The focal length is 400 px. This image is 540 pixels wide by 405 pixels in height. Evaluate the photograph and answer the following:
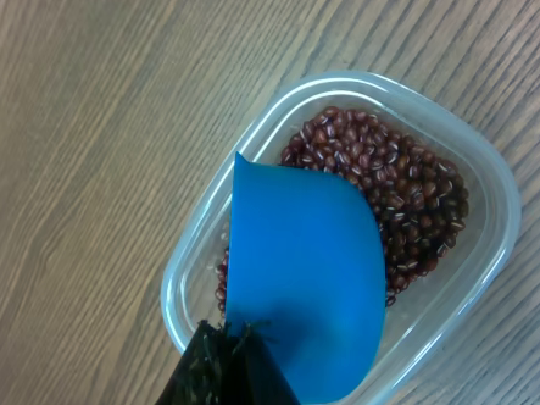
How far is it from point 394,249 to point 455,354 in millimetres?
93

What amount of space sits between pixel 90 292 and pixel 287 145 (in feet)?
0.643

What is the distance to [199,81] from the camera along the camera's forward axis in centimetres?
25.9

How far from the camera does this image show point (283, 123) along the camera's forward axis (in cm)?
18.3

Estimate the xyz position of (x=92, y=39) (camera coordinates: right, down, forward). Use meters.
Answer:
(-0.129, -0.118, 0.275)

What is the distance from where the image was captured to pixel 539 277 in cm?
22.1

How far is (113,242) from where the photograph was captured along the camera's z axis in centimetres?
28.4

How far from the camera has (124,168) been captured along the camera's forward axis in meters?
0.277

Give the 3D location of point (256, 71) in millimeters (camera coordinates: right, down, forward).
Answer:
(-9, -83, 249)

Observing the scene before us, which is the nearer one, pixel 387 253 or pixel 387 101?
pixel 387 101

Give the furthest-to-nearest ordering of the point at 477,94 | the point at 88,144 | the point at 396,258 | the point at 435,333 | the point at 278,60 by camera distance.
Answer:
the point at 88,144
the point at 278,60
the point at 477,94
the point at 396,258
the point at 435,333

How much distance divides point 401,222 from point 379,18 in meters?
0.121

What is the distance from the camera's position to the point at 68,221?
0.958 ft

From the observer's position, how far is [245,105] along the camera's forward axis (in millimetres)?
253

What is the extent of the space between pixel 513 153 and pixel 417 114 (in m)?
0.088

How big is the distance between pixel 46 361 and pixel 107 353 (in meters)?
0.062

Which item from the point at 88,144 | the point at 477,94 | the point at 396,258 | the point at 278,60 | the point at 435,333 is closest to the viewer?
the point at 435,333

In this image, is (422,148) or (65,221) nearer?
(422,148)

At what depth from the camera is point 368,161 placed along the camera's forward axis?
0.196m

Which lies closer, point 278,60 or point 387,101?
point 387,101

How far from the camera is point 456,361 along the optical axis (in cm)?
23.6

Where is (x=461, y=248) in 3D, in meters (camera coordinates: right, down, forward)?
(0.081, 0.019, 0.174)

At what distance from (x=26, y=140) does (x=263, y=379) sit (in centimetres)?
30.9
